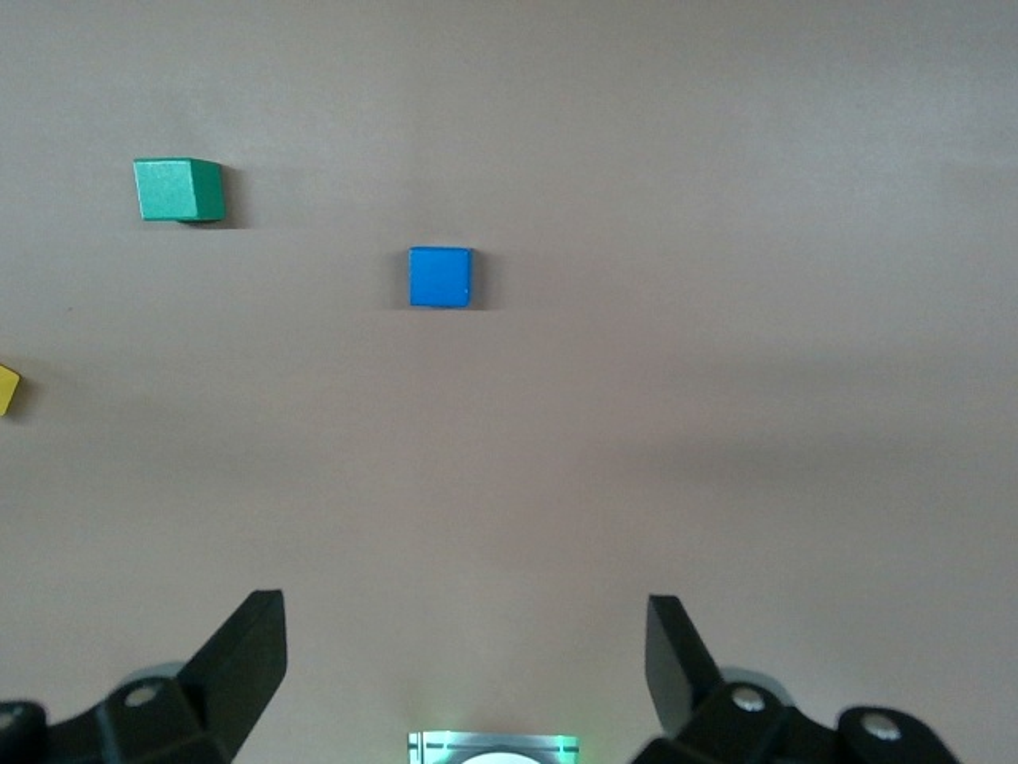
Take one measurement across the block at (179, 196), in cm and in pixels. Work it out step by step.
Physical size ≈ 5.0 cm
Opposite edges: (179, 158), (179, 220)
Size in the image = 220 − 158 = 62 px
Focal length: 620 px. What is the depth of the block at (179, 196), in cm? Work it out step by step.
Depth = focal length × physical size / size in the image = 620 × 5.0 / 62 = 50.0 cm
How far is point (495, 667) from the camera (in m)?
0.676
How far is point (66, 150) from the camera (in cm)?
54.8
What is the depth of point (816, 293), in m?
0.567
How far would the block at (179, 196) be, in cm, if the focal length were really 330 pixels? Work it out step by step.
Depth = focal length × physical size / size in the image = 330 × 5.0 / 62 = 26.6 cm
